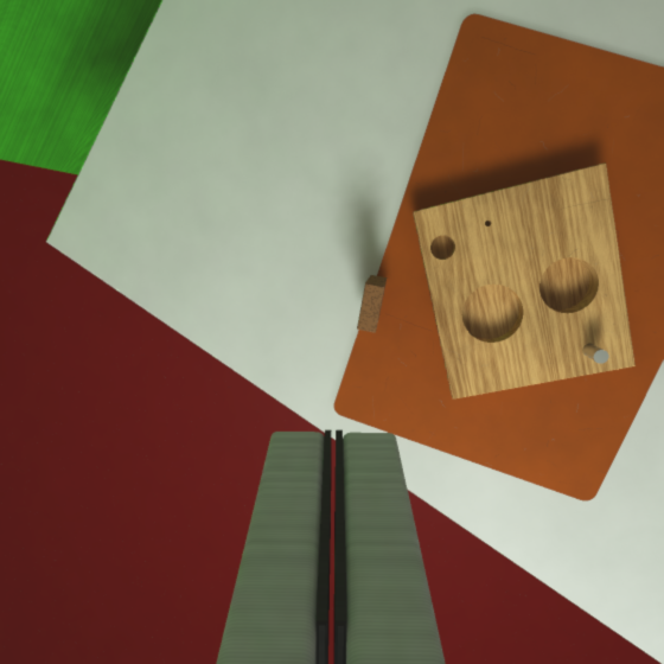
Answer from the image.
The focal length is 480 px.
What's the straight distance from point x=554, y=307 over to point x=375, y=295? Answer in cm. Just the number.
14.3
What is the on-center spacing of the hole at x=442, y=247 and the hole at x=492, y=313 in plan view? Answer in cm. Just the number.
5.9
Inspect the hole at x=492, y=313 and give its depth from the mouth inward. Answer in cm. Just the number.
1.3
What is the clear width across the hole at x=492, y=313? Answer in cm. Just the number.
4.2
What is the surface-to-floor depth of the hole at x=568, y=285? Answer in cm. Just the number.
1.6
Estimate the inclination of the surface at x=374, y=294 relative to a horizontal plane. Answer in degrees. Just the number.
0
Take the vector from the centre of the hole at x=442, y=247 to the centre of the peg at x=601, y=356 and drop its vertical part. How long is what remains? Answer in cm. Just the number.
12.5
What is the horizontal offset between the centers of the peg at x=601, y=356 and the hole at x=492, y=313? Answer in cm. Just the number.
7.1
